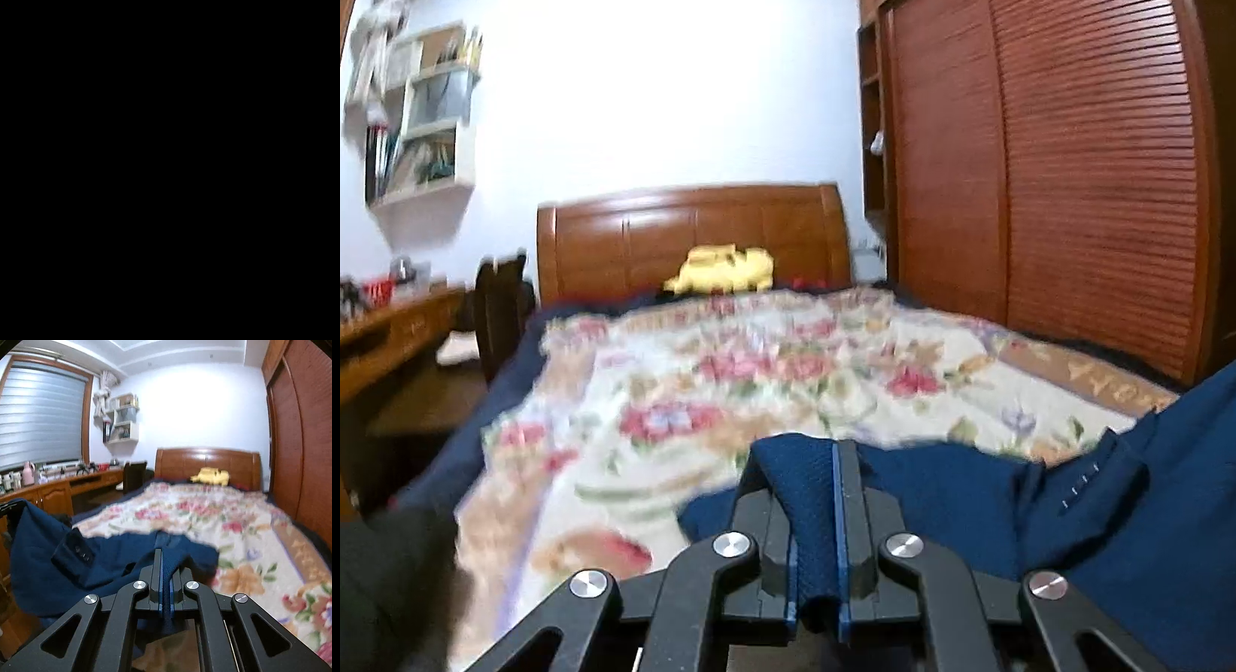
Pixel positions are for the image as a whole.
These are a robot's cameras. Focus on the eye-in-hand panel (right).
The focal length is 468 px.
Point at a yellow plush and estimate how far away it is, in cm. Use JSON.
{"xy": [723, 269], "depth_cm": 177.8}
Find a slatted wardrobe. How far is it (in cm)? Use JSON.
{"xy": [1057, 153], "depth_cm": 103.7}
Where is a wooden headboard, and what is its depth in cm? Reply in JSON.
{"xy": [688, 234], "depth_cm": 187.1}
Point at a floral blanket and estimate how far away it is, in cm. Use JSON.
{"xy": [756, 378], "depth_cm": 104.4}
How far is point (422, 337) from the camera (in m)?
1.21
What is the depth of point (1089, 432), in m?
0.67
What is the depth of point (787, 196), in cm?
202.1
